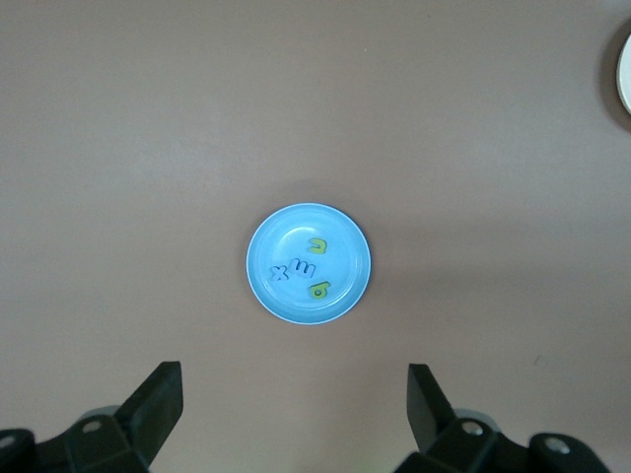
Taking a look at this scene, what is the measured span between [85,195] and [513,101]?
2.337ft

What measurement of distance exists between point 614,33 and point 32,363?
3.633ft

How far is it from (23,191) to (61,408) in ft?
1.256

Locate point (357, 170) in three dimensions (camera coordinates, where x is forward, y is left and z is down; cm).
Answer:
(62.2, -6.3, -11.3)

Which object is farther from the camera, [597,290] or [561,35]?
[597,290]

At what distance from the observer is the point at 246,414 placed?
26.65 inches

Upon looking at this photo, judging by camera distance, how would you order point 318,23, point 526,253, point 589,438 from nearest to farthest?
point 318,23, point 526,253, point 589,438

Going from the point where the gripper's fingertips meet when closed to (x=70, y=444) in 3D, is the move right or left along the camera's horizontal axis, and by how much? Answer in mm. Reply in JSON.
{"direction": "left", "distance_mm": 54}

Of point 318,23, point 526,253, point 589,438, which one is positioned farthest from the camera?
point 589,438

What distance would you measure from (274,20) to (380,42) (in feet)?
0.552

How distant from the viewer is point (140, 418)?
117 mm

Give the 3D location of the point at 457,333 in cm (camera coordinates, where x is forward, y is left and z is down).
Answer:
(66.0, -24.1, 16.1)

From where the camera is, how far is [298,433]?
2.237ft

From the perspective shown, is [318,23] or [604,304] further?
[604,304]

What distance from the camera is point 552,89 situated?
0.608 meters

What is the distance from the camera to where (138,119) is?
607 millimetres

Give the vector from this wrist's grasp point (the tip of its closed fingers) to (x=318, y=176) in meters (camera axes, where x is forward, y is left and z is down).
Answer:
(0.458, -0.011, -0.166)

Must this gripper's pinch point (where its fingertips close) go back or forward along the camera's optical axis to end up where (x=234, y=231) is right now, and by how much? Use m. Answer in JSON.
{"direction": "forward", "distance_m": 0.468}

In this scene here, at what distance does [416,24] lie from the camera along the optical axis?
1.946ft

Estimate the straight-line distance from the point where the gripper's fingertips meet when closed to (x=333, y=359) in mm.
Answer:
521

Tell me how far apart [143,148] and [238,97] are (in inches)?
6.85

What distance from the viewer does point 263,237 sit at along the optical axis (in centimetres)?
62.3

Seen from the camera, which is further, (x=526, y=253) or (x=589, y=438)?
(x=589, y=438)

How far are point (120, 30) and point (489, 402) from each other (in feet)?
2.868

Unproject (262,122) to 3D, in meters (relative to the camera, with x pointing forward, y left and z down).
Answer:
(0.610, 0.089, -0.189)

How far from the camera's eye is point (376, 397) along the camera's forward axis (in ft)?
2.212

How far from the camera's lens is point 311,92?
605 millimetres
